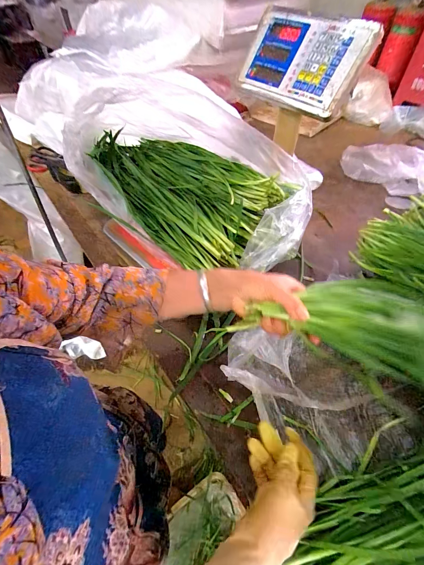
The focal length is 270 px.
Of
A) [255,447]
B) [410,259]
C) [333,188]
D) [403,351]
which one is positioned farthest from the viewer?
[333,188]

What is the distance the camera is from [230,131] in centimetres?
45.8

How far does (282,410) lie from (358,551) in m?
0.167

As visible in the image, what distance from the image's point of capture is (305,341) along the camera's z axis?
0.504 metres

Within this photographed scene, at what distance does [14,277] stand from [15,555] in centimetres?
20.3

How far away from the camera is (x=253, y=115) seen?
2.115 ft

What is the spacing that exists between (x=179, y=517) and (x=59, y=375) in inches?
32.23

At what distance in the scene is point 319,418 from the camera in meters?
0.425

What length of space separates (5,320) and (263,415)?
35.2 cm

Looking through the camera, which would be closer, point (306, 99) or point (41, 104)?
point (306, 99)

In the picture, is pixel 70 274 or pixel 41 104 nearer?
pixel 70 274

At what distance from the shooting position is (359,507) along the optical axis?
342mm

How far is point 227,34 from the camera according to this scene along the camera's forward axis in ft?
2.914

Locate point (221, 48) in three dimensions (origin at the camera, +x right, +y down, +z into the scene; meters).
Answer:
(0.035, -0.873, 1.001)

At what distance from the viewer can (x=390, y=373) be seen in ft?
1.020

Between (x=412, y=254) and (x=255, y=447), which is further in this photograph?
(x=412, y=254)

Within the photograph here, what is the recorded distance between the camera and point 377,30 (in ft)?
1.392

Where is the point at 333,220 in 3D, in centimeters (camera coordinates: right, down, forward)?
(33.9, -17.4, 75.1)

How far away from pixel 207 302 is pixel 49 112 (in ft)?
3.195

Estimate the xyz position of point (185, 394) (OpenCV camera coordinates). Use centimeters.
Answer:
(-4.6, 19.3, 46.4)

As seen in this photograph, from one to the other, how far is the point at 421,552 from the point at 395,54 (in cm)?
146.4

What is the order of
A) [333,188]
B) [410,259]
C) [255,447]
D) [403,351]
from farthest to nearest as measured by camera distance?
1. [333,188]
2. [410,259]
3. [255,447]
4. [403,351]

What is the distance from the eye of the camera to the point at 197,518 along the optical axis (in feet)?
2.652
